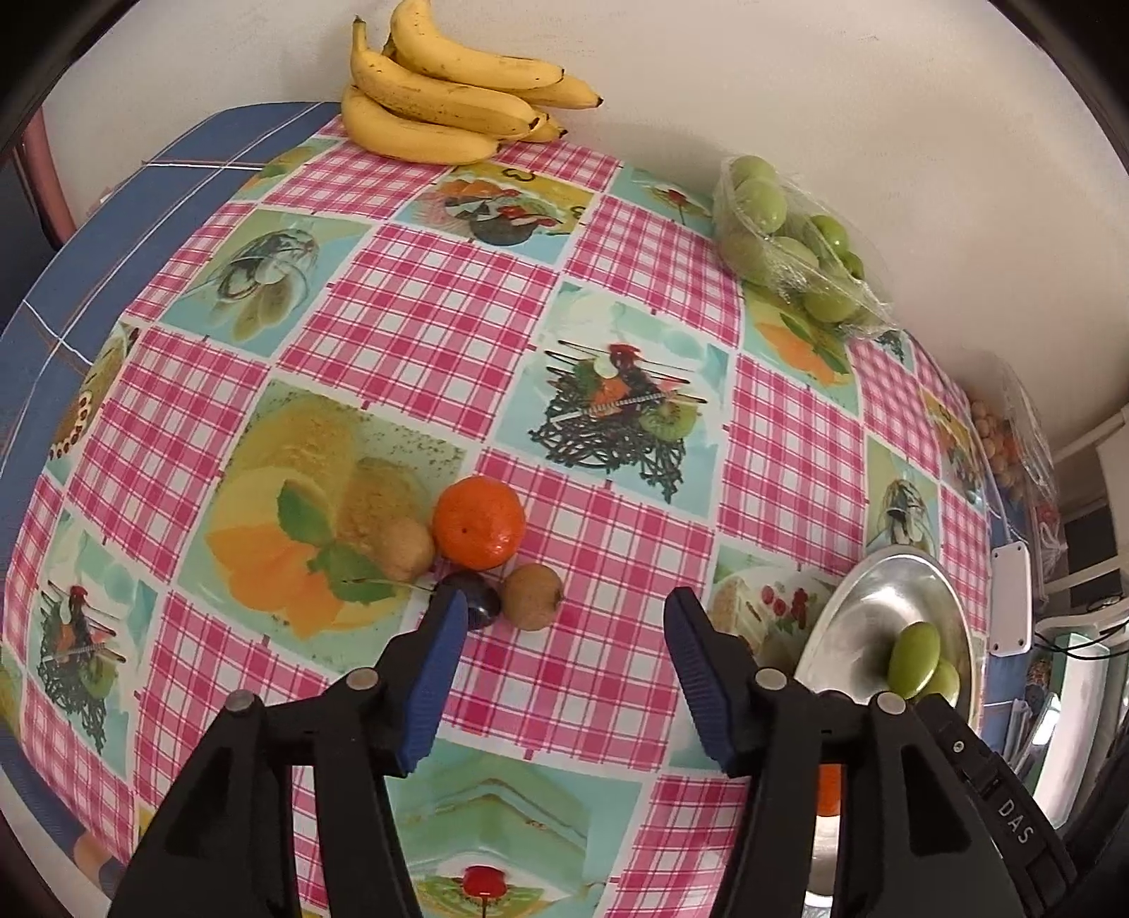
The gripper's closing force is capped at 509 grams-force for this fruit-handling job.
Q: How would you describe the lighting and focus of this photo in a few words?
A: Evenly lit, mostly sharp, wide-angle distortion
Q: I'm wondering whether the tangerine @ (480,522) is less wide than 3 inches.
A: yep
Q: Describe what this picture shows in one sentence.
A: A black two-fingered gripper reaches over a table with a pink checked, food-print cloth, where small round fruits lie near a metal bowl, with bananas and bagged green fruit by the wall.
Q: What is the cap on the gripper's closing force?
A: The closing force is capped at 509 grams-force.
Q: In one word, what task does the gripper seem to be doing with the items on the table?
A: Sorting
